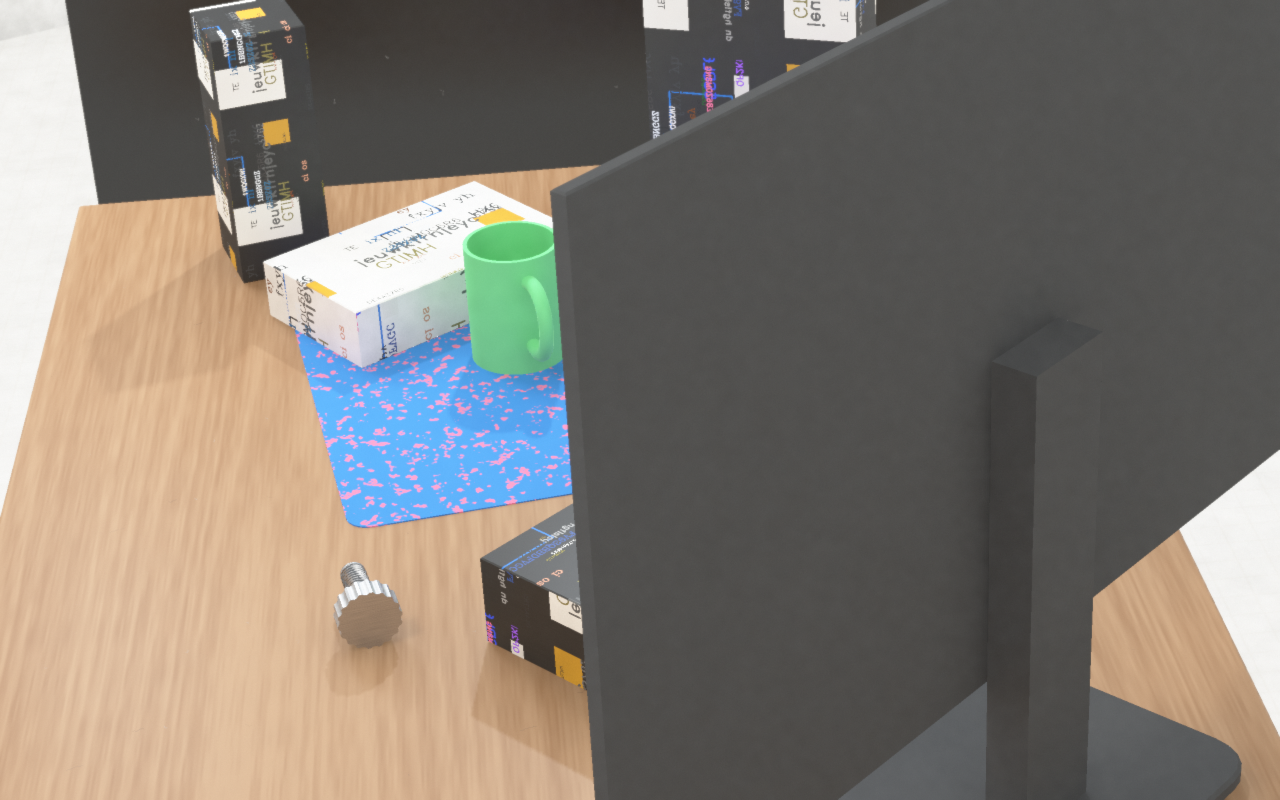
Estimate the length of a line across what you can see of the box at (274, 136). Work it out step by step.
Actual span ≈ 8.2 cm
Edges: (209, 146), (316, 131)
Span in the image = √((316 − 209)² + (146 − 131)²) = 108 px
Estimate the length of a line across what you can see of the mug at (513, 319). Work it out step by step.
Actual span ≈ 10.9 cm
Edges: (506, 221), (518, 374)
Span in the image = √((518 − 506)² + (374 − 221)²) = 153 px
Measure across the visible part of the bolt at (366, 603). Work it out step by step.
Actual span ≈ 3.9 cm
Edges: (341, 636), (382, 584)
Span in the image = √((382 − 341)² + (636 − 584)²) = 66 px
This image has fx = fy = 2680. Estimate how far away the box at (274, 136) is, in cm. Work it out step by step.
Distance = focal length × actual span ÷ span in the image = 2680 × 8.2 ÷ 108 = 203.5 cm
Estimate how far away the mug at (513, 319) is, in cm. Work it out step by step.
Distance = focal length × actual span ÷ span in the image = 2680 × 10.9 ÷ 153 = 190.9 cm
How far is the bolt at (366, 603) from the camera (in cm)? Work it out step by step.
Distance = focal length × actual span ÷ span in the image = 2680 × 3.9 ÷ 66 = 158.4 cm
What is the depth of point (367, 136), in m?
2.289
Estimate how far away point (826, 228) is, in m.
1.112
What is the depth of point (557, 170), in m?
2.144
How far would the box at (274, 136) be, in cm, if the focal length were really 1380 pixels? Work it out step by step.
Distance = focal length × actual span ÷ span in the image = 1380 × 8.2 ÷ 108 = 104.8 cm
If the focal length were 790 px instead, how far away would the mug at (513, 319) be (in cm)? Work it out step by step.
Distance = focal length × actual span ÷ span in the image = 790 × 10.9 ÷ 153 = 56.3 cm
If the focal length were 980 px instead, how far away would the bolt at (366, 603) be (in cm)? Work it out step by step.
Distance = focal length × actual span ÷ span in the image = 980 × 3.9 ÷ 66 = 57.9 cm
